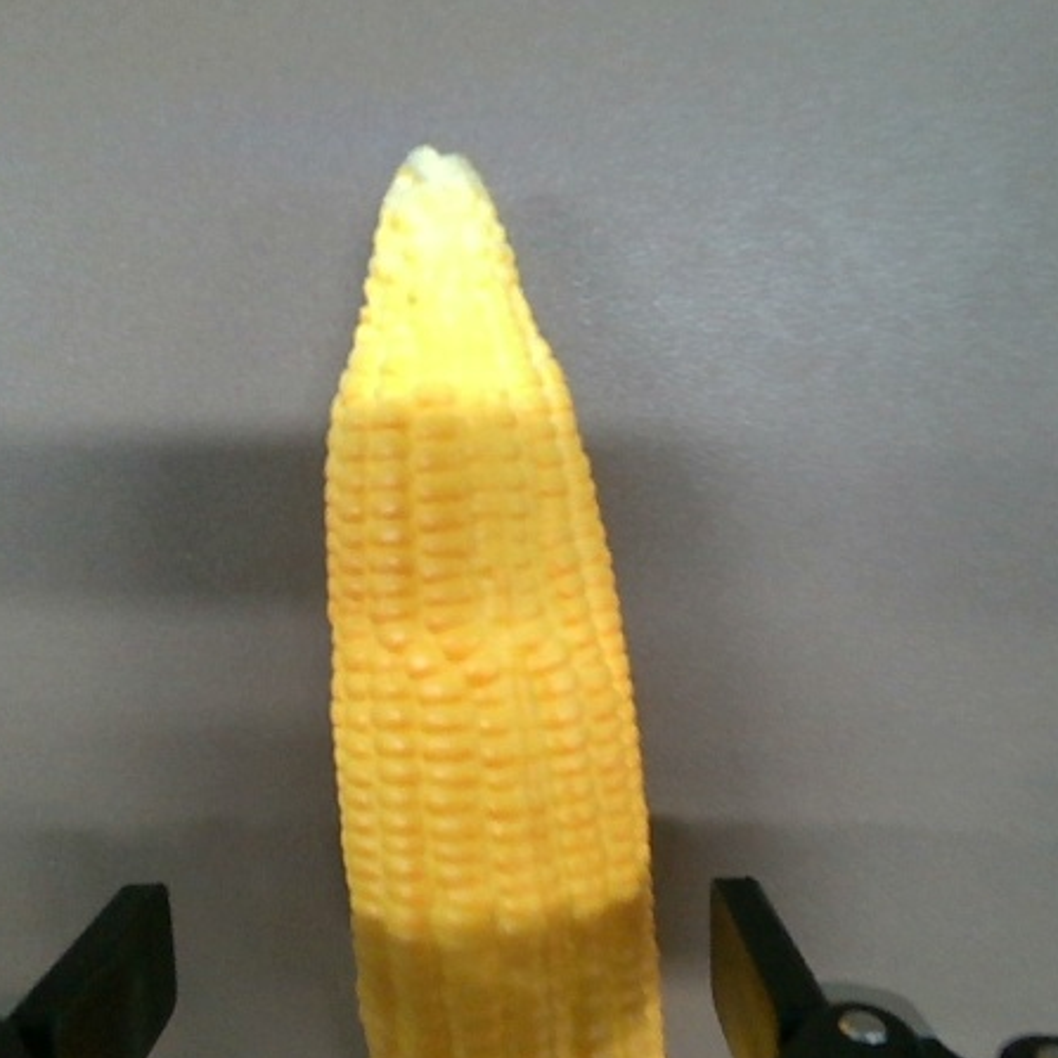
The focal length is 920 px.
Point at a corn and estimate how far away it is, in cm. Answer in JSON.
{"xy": [491, 796], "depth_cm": 13.2}
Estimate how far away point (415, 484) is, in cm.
13.0
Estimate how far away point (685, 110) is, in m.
0.15
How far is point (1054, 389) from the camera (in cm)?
15.3
